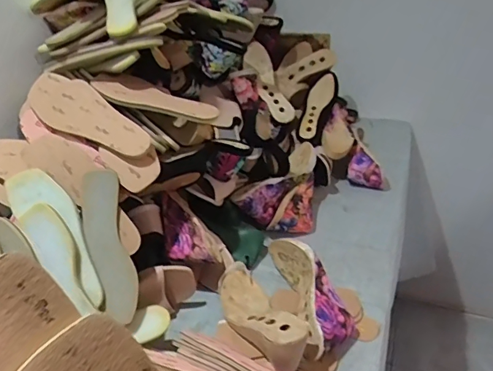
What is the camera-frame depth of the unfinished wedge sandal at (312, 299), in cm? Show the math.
Edges: (286, 238), (333, 347)
Physical span parallel to the image plane ≈ 20.3 cm
Span in pixels = √((333 − 286)² + (347 − 238)²) = 119 px
Focal length ≈ 450 px
Distance = focal length × physical span / span in pixels = 450 × 20.3 / 119 = 76.8 cm
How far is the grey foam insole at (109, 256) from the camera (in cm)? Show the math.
Edges: (94, 170), (126, 325)
Physical span parallel to the image plane ≈ 24.7 cm
Span in pixels = √((126 − 94)² + (325 − 170)²) = 158 px
Distance = focal length × physical span / span in pixels = 450 × 24.7 / 158 = 70.3 cm
